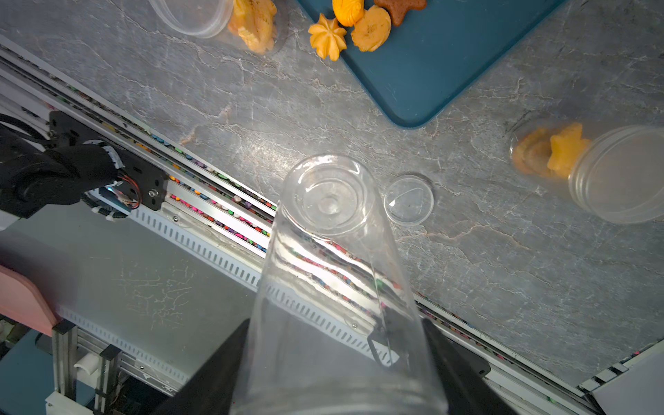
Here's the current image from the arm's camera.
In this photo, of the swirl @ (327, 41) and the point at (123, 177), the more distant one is the point at (123, 177).
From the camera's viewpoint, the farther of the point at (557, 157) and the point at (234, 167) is the point at (234, 167).
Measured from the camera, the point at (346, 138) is 30cm away.
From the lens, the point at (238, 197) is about 38cm away.
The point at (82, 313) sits 53cm from the camera.
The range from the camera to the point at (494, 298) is 35cm.
